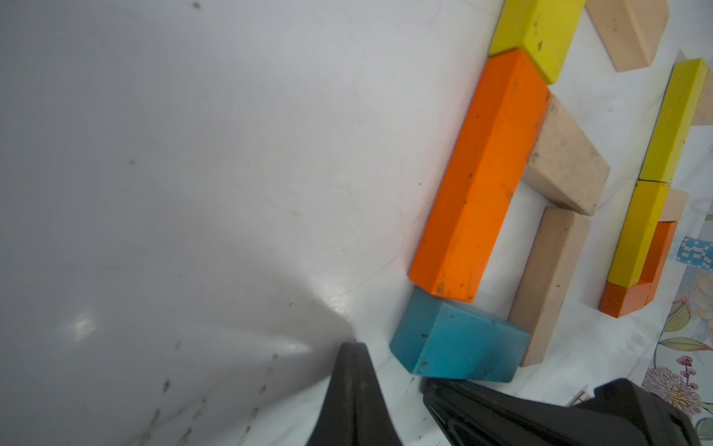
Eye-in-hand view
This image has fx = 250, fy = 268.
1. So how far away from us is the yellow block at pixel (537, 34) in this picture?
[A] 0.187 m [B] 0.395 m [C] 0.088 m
C
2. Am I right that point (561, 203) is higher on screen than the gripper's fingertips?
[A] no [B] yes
B
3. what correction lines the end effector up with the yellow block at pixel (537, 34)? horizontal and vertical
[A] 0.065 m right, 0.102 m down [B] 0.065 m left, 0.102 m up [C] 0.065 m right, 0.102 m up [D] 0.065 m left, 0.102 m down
C
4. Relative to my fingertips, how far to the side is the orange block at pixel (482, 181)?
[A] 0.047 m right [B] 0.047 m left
A
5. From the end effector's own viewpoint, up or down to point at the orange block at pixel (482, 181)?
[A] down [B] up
B
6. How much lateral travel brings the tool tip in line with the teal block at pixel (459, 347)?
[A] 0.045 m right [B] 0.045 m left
A
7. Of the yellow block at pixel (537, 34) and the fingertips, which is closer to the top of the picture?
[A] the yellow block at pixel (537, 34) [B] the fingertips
A
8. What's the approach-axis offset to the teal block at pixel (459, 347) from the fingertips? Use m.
0.010 m
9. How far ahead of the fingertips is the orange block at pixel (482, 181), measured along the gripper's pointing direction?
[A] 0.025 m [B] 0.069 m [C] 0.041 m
A
